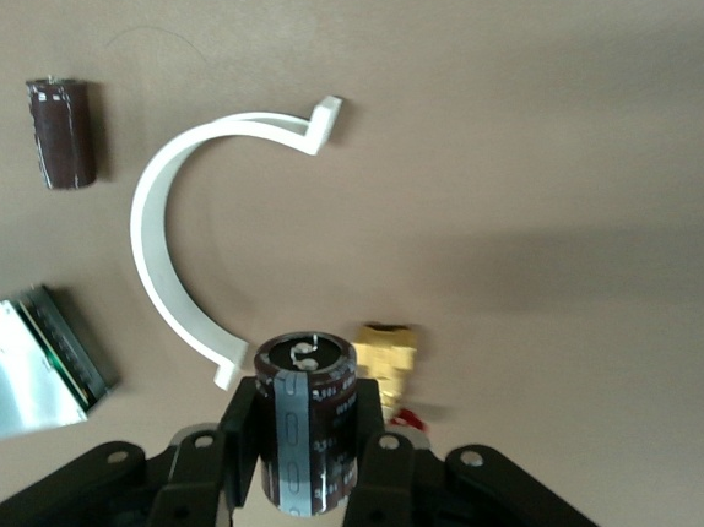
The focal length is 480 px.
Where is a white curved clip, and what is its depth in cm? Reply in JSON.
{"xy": [302, 135], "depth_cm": 23.8}
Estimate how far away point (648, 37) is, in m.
0.21
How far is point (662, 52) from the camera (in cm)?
21.1
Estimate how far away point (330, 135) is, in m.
0.26
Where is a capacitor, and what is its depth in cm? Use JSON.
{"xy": [304, 370], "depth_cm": 13.3}
